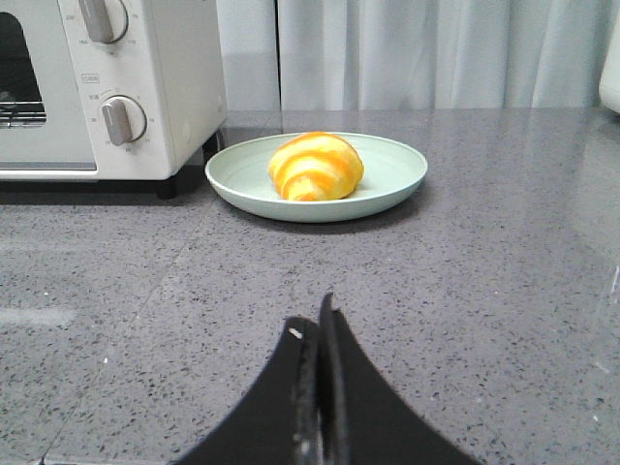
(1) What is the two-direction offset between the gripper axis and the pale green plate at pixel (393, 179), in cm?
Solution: right by 7.4 cm, down by 4.7 cm
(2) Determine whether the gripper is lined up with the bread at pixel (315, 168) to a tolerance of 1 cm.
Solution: no
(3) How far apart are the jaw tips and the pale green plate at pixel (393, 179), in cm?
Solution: 33.9 cm
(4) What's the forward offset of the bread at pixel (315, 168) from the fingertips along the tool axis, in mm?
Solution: 276 mm
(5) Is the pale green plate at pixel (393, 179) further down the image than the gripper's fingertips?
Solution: no
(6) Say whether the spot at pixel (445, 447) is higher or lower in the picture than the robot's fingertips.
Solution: lower
